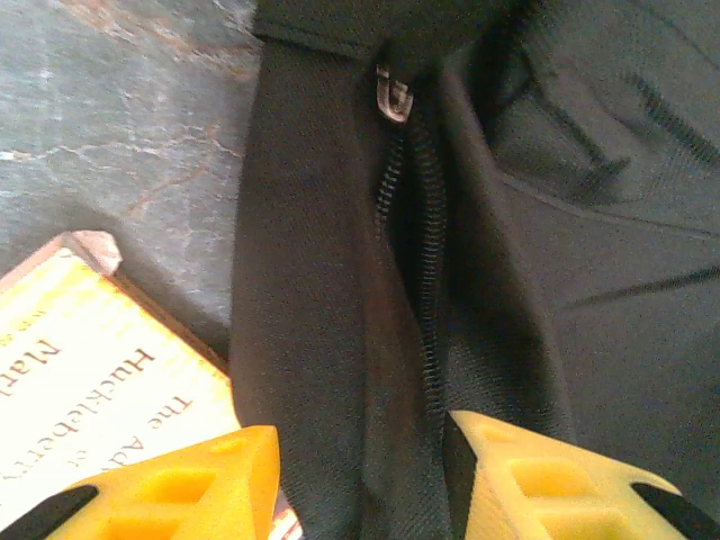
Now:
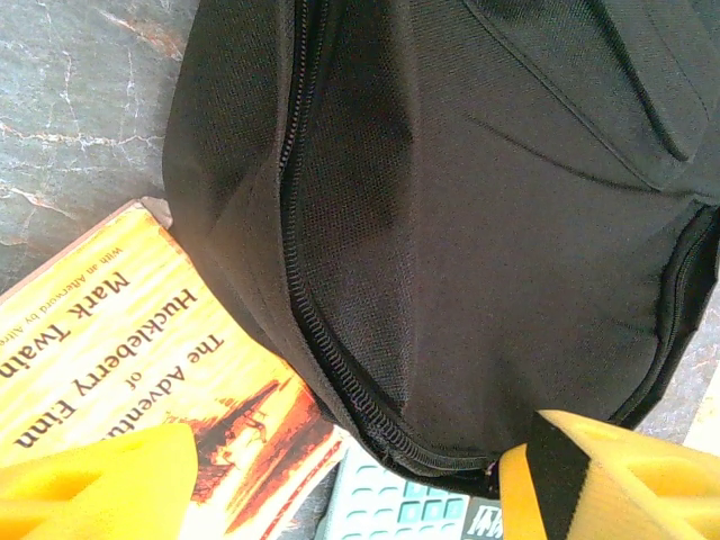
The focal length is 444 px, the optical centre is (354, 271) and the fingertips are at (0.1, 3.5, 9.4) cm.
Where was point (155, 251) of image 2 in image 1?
[95, 308]
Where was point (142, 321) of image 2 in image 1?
[85, 393]
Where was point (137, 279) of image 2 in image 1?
[73, 344]
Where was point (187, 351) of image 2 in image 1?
[148, 418]
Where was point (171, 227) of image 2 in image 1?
[117, 274]
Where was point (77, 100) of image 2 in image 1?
out of view
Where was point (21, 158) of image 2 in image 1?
out of view
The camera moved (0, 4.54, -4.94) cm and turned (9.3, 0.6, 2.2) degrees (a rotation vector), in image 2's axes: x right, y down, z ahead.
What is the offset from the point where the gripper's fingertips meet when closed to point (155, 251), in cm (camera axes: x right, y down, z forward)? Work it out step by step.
Match in image 1: (95, 308)
Lens distortion: small
Corrected for the turn = (95, 308) rotated by (-9.3, -0.6, -2.2) degrees = (84, 393)
Parallax in y = 393 - 251 = 142 px
Pixels from centre = 393 - 271 = 122 px
Depth = (focal length · move down - pixels from centre · move ahead) / parallax = (444 · 4.54 - 122 · (-4.94)) / 142 = (2015.76 - (-602.68)) / 142 = 2618.44 / 142 = 18.4 cm
Right of the camera = (x - centre x) · depth / focal length = (155 - 354) · 18.4 / 444 = -8.2 cm
Down from the camera = (y - centre y) · depth / focal length = (251 - 271) · 18.4 / 444 = -0.8 cm
Offset = (right, down, depth) - fingertips = (-8.2, -0.8, 18.4) - (0.1, 3.5, 9.4) = (-8.3, -4.3, 9.0) cm
Between the fingers? no
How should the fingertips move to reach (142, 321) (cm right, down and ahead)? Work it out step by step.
Match in image 1: (85, 393)
Lens distortion: small
Corrected for the turn = (85, 393) rotated by (-9.3, -0.6, -2.2) degrees = (68, 487)
Parallax in y = 487 - 321 = 166 px
Pixels from centre = 487 - 271 = 216 px
Depth = (focal length · move down - pixels from centre · move ahead) / parallax = (444 · 4.54 - 216 · (-4.94)) / 166 = (2015.76 - (-1067.04)) / 166 = 3082.8 / 166 = 18.6 cm
Right of the camera = (x - centre x) · depth / focal length = (142 - 354) · 18.6 / 444 = -8.9 cm
Down from the camera = (y - centre y) · depth / focal length = (321 - 271) · 18.6 / 444 = 2.1 cm
Offset = (right, down, depth) - fingertips = (-8.9, 2.1, 18.6) - (0.1, 3.5, 9.4) = (-9.0, -1.4, 9.2) cm
Between the fingers? no
